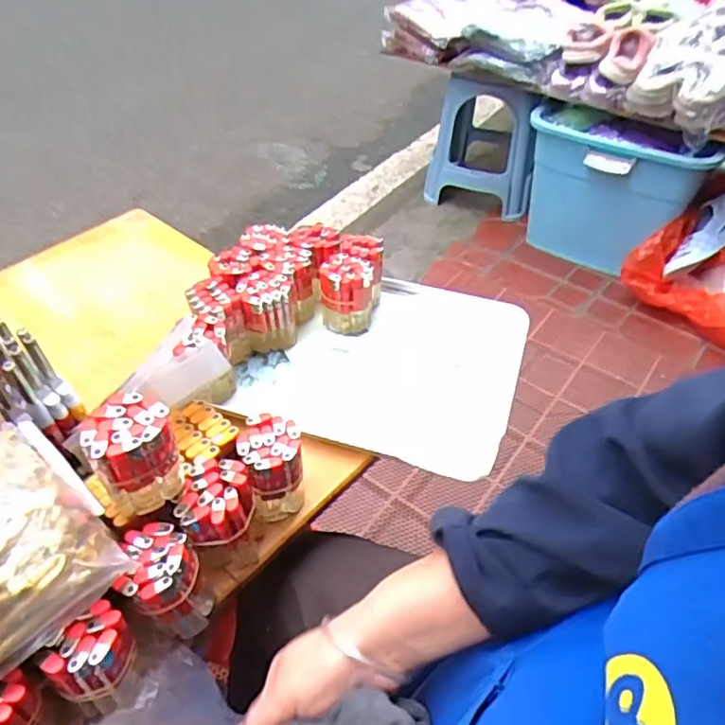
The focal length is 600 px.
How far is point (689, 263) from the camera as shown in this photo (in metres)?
1.504

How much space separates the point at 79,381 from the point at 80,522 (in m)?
0.310

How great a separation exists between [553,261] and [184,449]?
54.92 inches

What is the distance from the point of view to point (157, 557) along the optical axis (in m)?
0.432

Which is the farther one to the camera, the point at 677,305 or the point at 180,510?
the point at 677,305

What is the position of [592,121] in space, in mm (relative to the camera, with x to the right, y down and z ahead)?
(568, -596, 1478)

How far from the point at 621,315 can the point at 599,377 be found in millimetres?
269

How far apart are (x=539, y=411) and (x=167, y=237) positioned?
2.847ft

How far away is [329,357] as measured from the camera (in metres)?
0.690

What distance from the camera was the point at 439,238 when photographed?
5.644 ft

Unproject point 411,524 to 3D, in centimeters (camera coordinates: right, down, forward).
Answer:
(9.2, 30.6, 112.7)

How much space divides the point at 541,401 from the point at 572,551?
41.25 inches

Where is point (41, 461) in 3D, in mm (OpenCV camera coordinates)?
(-232, 72, 432)

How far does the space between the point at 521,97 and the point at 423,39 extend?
29.1 centimetres

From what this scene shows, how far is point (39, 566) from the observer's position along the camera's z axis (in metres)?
0.376

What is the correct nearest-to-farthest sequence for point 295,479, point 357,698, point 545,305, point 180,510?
point 357,698
point 180,510
point 295,479
point 545,305

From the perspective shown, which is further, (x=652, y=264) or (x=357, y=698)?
(x=652, y=264)

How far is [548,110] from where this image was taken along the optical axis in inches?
58.66

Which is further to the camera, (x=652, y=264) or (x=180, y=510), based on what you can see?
(x=652, y=264)

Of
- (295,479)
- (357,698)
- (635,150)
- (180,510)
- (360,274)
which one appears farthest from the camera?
(635,150)

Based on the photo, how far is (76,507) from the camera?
418mm

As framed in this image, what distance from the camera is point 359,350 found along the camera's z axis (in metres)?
0.700

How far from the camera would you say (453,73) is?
1509 millimetres
